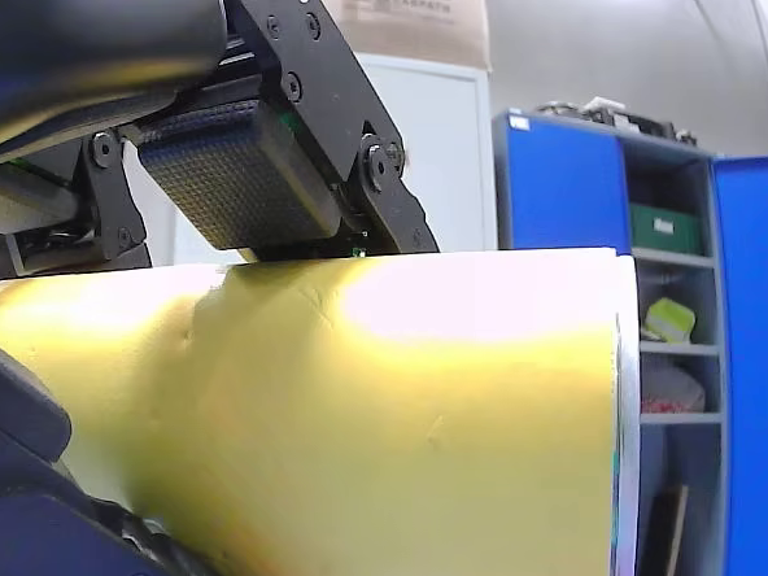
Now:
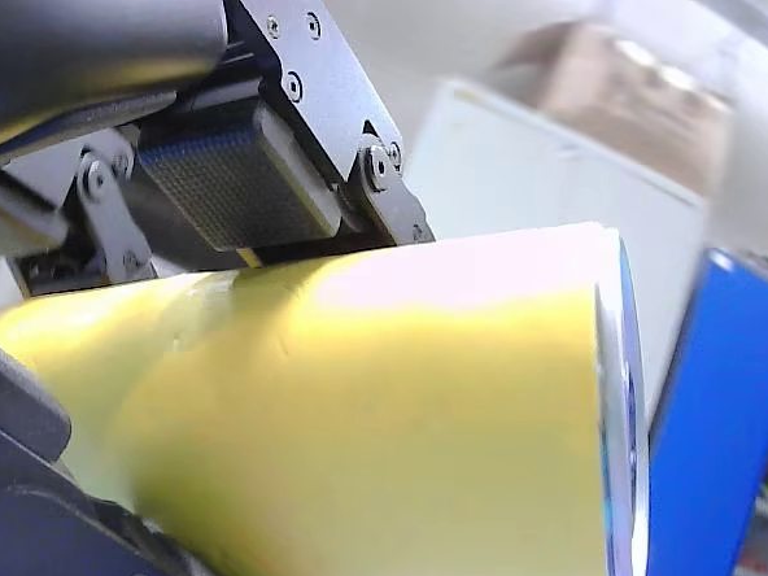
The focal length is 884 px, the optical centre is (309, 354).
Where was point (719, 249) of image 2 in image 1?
[511, 112]
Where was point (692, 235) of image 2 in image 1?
[480, 107]
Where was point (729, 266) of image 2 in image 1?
[527, 124]
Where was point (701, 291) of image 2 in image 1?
[507, 156]
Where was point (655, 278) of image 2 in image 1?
[456, 159]
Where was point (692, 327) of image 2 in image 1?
[508, 194]
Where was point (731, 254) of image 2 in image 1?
[524, 114]
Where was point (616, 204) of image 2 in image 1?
[395, 102]
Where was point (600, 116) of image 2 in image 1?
[354, 25]
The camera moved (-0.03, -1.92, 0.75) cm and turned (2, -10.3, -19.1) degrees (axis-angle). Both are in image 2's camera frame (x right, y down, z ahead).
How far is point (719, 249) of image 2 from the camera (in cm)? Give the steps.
Match in image 1: (511, 112)
Lens distortion: too large to triangulate
Estimated depth ~ 256.6 cm
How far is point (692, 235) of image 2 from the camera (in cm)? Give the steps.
Match in image 1: (480, 107)
Lens distortion: too large to triangulate
Estimated depth ~ 254.3 cm
